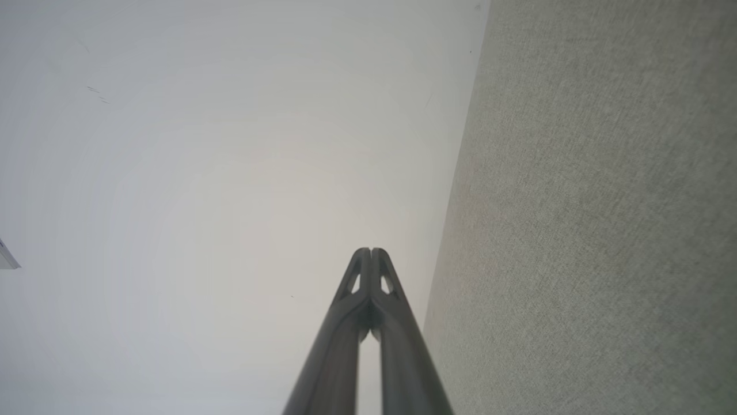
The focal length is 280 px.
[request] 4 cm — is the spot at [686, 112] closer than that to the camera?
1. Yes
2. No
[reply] 2.
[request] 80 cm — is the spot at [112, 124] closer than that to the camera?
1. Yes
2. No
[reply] 1.
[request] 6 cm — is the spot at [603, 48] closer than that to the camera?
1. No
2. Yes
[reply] 1.
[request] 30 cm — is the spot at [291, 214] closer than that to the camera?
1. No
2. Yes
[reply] 1.
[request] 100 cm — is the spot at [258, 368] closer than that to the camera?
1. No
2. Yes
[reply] 2.
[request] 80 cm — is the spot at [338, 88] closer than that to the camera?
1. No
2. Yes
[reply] 2.
